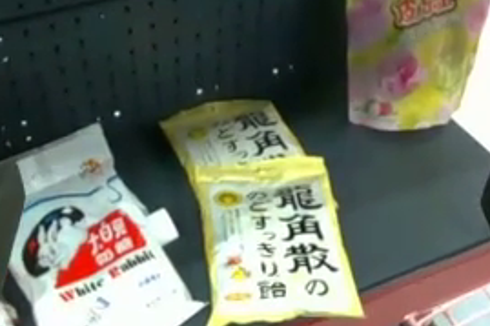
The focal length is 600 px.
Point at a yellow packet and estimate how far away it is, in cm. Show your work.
Location: (275, 254)
Opposite edges: (206, 250), (339, 234)
Apparent size = sqrt((339 - 206)^2 + (250 - 234)^2) = 134 px
Real size: about 12.3 cm
Depth = focal length * real size / apparent size = 600 * 12.3 / 134 = 55.1 cm
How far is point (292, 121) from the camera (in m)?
0.684
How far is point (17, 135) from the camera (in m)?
0.615
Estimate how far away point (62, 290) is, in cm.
48.5
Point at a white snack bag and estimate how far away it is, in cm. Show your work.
Location: (101, 285)
Opposite edges: (23, 290), (147, 217)
Apparent size = sqrt((147 - 23)^2 + (290 - 217)^2) = 144 px
Real size: about 12.2 cm
Depth = focal length * real size / apparent size = 600 * 12.2 / 144 = 50.8 cm
